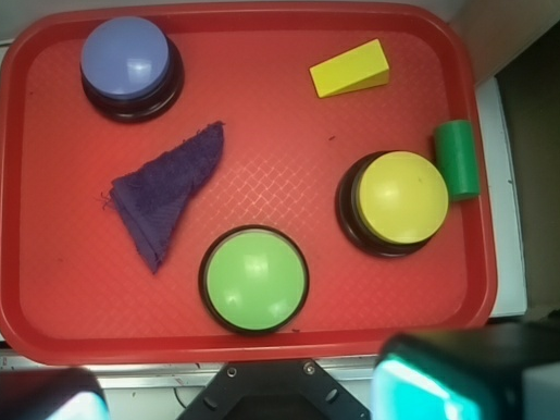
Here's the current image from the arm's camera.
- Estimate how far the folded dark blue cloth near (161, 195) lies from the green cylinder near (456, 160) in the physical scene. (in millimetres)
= 261
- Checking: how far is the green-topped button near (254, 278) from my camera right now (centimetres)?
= 27.7
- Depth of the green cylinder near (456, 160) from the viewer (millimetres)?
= 306
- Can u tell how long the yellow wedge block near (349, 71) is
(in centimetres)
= 7.0
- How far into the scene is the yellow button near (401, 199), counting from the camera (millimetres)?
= 284
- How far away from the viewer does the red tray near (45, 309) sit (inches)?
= 12.3
